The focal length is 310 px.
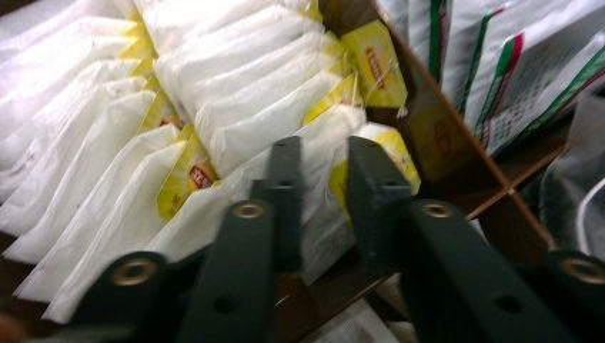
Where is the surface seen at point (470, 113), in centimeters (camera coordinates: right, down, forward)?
(5.8, -2.0, 10.6)

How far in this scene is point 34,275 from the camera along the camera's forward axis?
8.1cm

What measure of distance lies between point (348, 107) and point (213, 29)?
5.2 cm

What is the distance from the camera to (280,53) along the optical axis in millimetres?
103

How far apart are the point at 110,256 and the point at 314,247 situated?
60mm

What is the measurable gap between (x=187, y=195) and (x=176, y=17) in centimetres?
5.7

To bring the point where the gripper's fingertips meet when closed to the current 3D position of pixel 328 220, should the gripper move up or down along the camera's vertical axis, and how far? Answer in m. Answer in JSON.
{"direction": "down", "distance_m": 0.020}

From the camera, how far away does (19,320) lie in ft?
0.241

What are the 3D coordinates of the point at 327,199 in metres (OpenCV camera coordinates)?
(0.008, 0.009, 0.096)

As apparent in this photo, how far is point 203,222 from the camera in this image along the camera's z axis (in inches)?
3.68

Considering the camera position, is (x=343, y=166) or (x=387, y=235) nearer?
(x=387, y=235)

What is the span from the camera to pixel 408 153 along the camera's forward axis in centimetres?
11.2

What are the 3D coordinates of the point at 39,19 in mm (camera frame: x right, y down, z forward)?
(-80, -46, 94)

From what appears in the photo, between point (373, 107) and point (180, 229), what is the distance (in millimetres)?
79

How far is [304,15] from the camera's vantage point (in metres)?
0.110

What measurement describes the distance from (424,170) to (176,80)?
8.8cm

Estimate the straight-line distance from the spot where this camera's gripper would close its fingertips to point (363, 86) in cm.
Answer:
3.3

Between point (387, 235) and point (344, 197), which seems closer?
point (387, 235)

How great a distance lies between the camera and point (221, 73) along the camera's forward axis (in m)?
0.098

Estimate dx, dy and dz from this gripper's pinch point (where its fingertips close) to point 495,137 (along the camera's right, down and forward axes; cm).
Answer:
(7.0, -0.8, 1.1)

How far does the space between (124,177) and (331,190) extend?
62 mm

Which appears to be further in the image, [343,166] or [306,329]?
[343,166]

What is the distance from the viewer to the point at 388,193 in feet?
0.232

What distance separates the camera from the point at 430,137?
10.1 centimetres

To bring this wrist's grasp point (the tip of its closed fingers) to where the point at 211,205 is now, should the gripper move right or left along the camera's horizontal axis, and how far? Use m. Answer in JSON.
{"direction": "left", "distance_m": 0.032}
